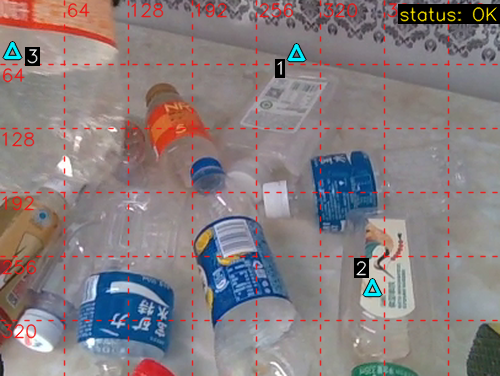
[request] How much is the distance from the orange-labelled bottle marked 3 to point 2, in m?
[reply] Around 0.247 meters, point to point.
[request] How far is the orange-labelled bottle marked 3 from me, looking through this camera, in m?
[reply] The orange-labelled bottle marked 3 sits about 0.138 meters away.
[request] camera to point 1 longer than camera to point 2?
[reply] Yes
